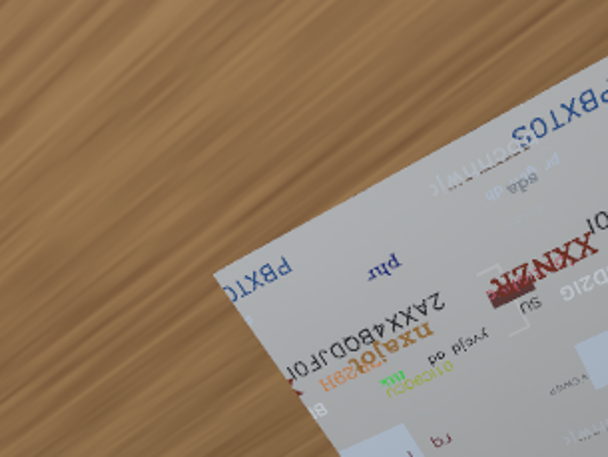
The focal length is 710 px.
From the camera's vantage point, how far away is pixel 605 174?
0.173 m

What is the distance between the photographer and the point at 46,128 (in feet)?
0.569

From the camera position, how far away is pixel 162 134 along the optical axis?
0.568ft

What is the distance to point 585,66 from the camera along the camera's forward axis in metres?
0.165

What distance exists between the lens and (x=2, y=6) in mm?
164

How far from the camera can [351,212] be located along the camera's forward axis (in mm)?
178

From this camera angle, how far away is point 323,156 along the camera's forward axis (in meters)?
0.174
